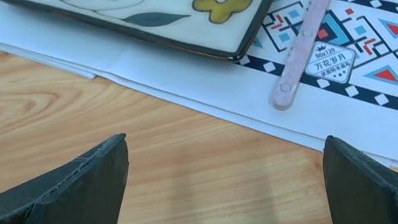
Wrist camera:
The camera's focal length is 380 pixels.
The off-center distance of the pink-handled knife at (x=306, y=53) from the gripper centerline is 52 mm right.
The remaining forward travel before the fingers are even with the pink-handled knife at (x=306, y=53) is 97 mm.
